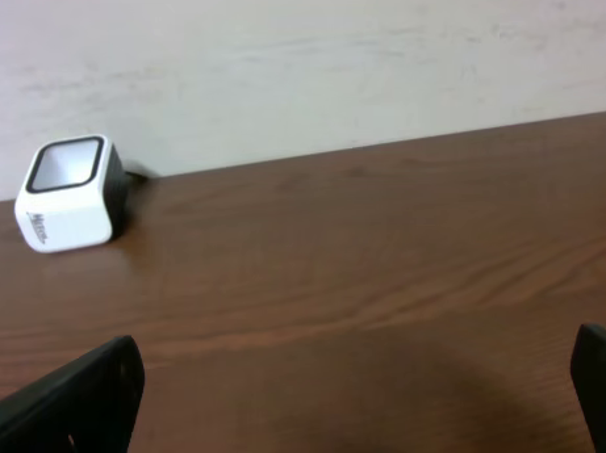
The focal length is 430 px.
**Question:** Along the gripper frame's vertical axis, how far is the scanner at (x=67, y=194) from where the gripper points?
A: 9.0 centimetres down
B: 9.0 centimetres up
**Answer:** A

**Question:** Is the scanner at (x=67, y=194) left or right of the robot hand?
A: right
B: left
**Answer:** B

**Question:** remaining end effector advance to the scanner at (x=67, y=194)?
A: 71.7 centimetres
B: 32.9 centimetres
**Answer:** B

